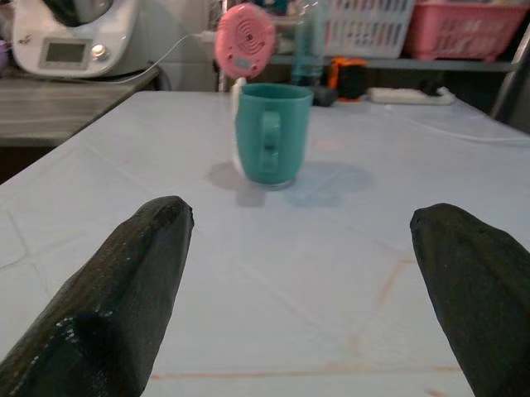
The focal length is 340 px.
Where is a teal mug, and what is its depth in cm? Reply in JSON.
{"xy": [273, 111], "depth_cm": 30.7}
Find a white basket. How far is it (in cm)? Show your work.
Pixel: (363, 28)
Endpoints: (325, 28), (407, 28)
Span in pixels = 407 - 325 = 82 px
Real span ≈ 18.5 cm
Distance from the camera = focal length × real span / span in pixels = 340 × 18.5 / 82 = 76.7 cm
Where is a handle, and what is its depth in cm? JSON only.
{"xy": [271, 131], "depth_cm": 30.8}
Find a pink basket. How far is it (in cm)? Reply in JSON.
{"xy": [453, 31], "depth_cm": 77.0}
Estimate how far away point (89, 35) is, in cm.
83.8
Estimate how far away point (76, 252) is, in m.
0.251
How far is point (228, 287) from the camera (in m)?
0.227
